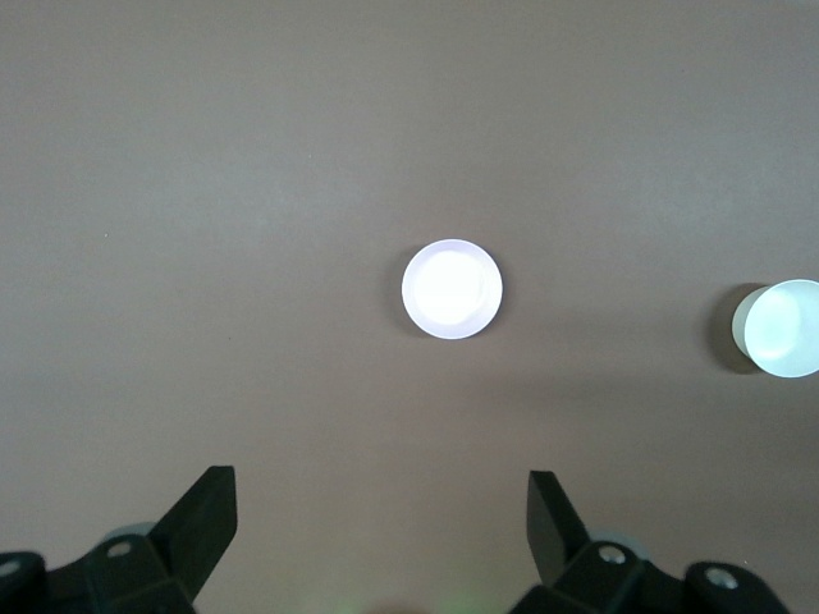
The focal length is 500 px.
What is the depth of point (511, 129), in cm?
61.3
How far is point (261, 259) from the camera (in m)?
0.636
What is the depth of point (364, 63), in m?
0.608
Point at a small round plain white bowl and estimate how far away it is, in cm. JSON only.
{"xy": [781, 328], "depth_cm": 60.2}
